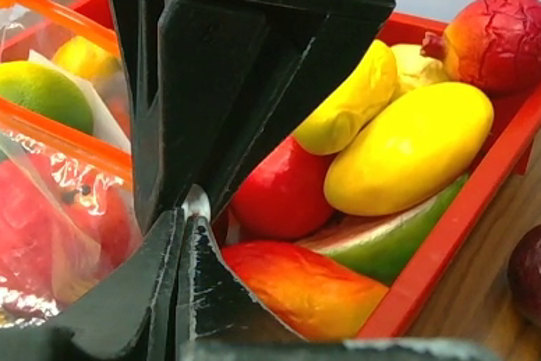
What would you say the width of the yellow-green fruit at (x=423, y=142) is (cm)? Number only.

5.6

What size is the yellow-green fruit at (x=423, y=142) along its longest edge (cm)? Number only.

11.3

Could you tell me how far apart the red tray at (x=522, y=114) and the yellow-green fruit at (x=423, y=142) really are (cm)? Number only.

6.7

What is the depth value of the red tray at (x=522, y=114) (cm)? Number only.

31.9

